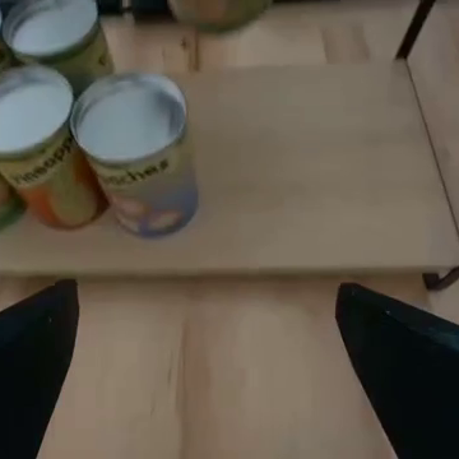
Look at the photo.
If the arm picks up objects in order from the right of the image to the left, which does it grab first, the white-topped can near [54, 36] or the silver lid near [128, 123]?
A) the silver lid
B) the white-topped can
A
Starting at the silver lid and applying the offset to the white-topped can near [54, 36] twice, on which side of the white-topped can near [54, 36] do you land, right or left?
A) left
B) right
A
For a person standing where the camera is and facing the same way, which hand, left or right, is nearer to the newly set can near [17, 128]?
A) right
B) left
B
